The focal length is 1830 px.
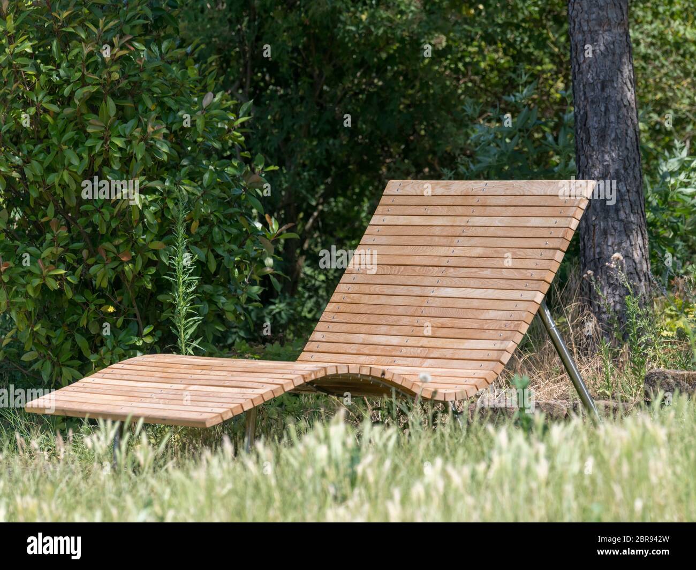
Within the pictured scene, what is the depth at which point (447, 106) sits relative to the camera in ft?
58.9

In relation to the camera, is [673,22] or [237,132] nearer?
[237,132]

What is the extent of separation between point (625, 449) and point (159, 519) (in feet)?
4.51

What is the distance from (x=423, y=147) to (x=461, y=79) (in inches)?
86.2

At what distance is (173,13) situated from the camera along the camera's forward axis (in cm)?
1383

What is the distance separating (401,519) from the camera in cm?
499

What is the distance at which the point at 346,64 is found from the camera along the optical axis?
56.9 ft

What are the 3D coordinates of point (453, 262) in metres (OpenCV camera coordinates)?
(0.56, -0.12, 9.73)

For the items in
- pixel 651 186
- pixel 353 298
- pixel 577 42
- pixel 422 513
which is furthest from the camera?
pixel 651 186

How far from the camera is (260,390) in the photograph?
23.8ft

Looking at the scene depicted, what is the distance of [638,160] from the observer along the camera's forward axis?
38.9 ft

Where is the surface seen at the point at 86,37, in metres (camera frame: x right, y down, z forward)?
(-1.49, -1.41, 10.43)

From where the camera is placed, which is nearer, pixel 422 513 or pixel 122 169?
pixel 422 513

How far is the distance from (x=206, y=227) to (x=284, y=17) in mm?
5832

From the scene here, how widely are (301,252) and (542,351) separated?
724 cm

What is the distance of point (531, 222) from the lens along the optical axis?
9.59 metres

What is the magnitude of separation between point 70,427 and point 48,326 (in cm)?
61

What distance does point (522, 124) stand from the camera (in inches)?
571

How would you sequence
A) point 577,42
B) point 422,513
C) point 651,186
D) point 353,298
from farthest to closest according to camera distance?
point 651,186
point 577,42
point 353,298
point 422,513

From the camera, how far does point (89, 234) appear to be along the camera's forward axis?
11164 millimetres

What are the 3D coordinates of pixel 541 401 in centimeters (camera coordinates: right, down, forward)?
(102, 62, 970)

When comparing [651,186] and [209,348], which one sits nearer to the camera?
[209,348]

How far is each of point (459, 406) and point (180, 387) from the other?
10.6 feet
